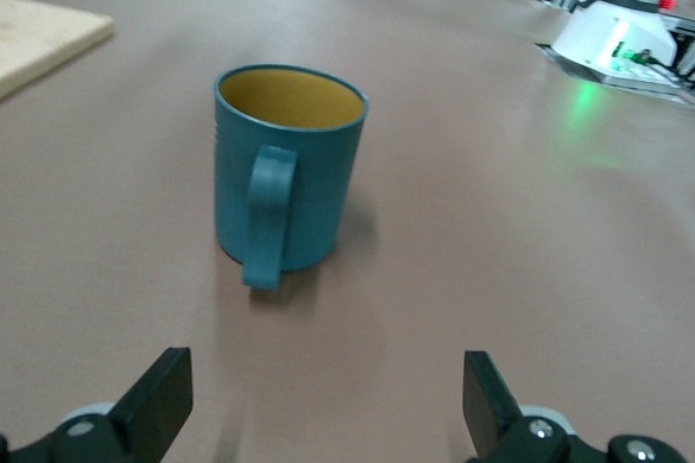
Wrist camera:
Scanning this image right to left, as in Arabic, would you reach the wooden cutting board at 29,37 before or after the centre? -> after
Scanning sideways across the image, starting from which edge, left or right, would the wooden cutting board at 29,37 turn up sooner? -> left
